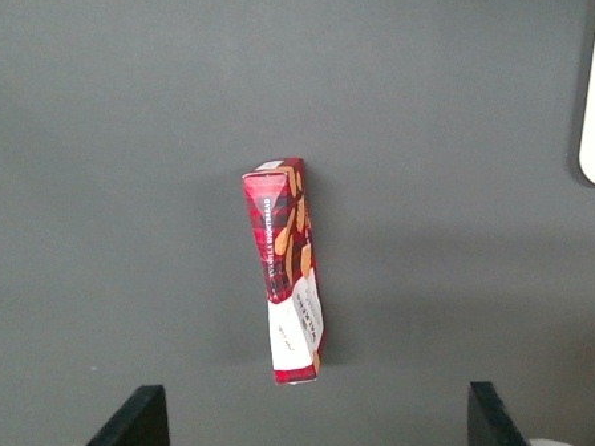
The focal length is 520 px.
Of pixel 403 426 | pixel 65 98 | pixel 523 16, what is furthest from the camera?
pixel 403 426

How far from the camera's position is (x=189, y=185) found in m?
0.58

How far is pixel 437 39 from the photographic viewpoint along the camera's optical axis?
514 mm

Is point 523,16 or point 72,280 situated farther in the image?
point 72,280

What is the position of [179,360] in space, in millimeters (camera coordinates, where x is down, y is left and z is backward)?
(163, 137, -626)

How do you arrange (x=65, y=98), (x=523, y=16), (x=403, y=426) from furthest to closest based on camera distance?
(x=403, y=426) → (x=65, y=98) → (x=523, y=16)

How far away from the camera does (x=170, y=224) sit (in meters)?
0.59

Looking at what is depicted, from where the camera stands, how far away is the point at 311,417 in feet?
2.05

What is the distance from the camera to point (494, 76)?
20.29 inches

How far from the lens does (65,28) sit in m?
0.55

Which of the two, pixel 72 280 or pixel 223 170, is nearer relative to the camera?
pixel 223 170

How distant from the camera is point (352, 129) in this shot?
54.3cm

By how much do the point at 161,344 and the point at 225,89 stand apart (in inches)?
11.97

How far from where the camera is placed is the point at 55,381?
649 mm

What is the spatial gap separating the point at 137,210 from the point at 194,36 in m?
0.20

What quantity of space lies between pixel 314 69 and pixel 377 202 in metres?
0.15

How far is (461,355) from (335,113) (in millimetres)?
313

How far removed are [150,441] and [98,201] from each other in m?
0.49

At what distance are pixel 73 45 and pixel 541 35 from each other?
1.578 ft

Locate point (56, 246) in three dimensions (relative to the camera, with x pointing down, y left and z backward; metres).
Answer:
(0.026, 0.269, -0.609)

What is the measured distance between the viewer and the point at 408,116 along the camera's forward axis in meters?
0.53

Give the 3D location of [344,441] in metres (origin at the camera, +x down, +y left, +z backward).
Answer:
(0.268, -0.059, -0.627)

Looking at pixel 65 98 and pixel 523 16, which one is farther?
pixel 65 98
